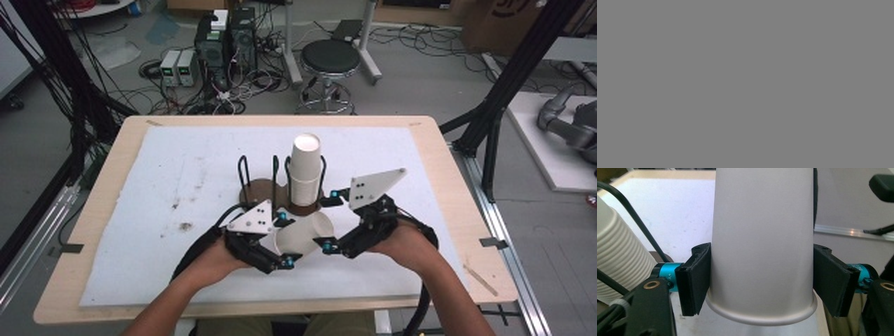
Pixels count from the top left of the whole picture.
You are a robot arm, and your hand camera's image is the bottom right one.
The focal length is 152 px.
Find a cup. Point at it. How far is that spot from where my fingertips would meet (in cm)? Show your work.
Where the fingertips would meet: at (759, 260), depth ≈ 11.2 cm
Cup: at (762, 238), depth ≈ 7.8 cm
Ahead = object depth - fingertip depth = 7.8 - 11.2 = -3.4 cm
Right of the fingertips ≈ -0.2 cm
Down from the fingertips ≈ -1.3 cm
Straight-line distance = √(ahead² + right² + down²) = √((-3.4)² + (-0.2)² + (-1.3)²) = 3.6 cm
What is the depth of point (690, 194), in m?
0.40
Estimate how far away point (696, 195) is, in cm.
39.2
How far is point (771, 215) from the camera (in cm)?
7.6
